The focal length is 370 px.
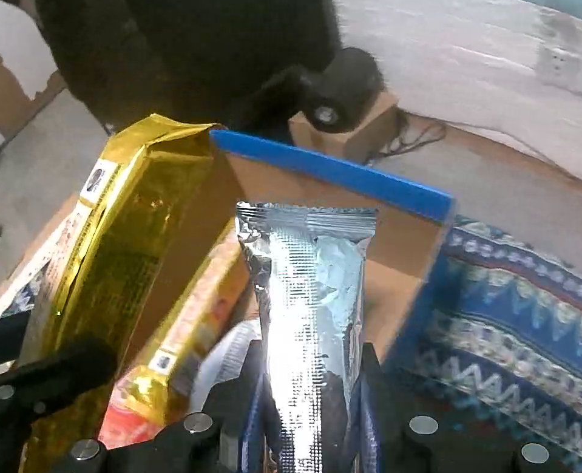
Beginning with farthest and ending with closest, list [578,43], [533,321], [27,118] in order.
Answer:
1. [27,118]
2. [578,43]
3. [533,321]

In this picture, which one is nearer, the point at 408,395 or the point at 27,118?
the point at 408,395

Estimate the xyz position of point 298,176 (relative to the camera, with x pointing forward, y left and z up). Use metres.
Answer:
(0.301, -0.006, 0.048)

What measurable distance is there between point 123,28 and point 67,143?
123.0 cm

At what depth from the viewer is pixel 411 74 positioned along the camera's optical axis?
0.842 meters

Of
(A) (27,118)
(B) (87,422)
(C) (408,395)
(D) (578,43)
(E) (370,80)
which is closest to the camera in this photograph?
(C) (408,395)

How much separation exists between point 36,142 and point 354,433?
7.054 feet

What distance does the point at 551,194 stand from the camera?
2.403 feet

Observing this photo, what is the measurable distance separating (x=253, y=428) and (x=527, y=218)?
838mm

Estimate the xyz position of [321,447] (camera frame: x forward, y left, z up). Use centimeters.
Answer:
(8.9, -0.8, -5.6)

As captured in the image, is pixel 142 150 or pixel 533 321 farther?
pixel 533 321

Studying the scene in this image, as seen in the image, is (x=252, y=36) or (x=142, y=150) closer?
(x=142, y=150)

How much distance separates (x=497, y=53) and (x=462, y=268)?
61.9cm

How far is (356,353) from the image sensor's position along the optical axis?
0.102 meters

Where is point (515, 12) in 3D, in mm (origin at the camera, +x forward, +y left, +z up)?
(543, -430, 453)

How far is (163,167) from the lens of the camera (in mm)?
137

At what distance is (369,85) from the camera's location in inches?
33.75

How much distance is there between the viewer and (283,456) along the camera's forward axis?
0.089 m

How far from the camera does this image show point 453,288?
289 mm

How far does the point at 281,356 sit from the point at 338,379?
0.017 meters

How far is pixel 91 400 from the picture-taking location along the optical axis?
12.9cm

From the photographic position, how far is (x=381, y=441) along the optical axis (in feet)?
0.235

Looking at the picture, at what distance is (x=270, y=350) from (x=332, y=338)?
0.018 m
